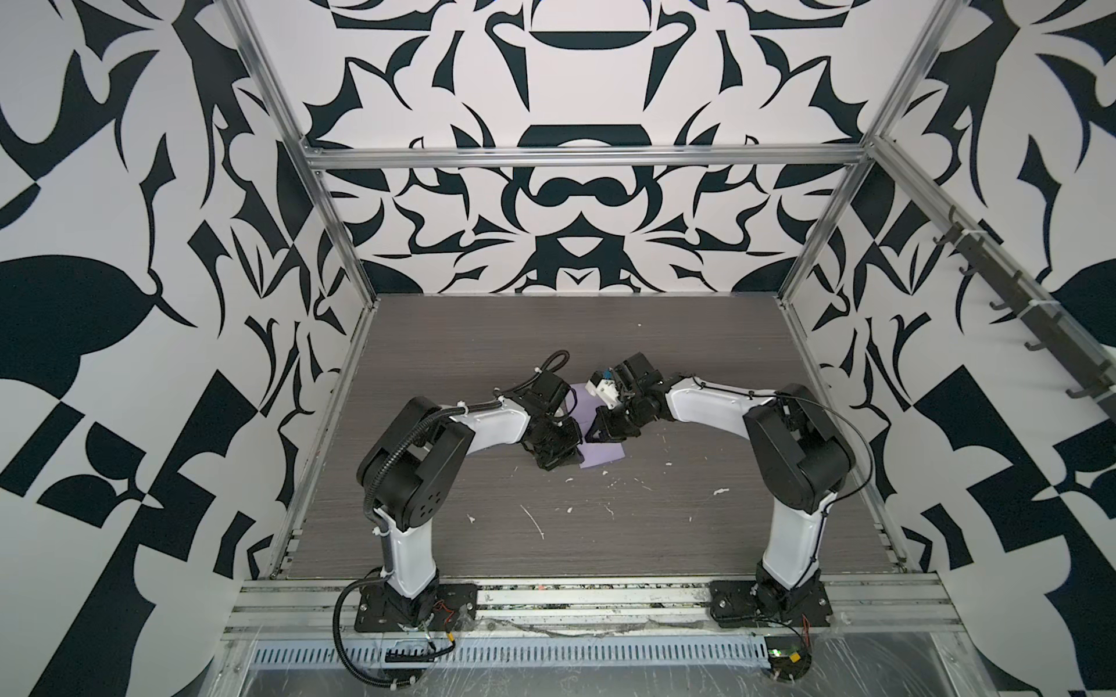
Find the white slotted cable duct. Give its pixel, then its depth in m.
(292, 652), 0.717 m
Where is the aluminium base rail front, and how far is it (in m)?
(261, 609), 0.765 m
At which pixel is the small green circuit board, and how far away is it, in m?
(790, 656), 0.717 m
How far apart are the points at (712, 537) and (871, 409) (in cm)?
46.1
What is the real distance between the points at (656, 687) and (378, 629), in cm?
45.6
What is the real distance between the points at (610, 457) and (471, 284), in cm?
64.0
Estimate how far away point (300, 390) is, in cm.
96.9
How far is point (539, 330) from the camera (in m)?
1.200
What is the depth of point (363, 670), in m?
0.692
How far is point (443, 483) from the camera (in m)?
0.522
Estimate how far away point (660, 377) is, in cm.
80.5
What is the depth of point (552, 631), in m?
0.735
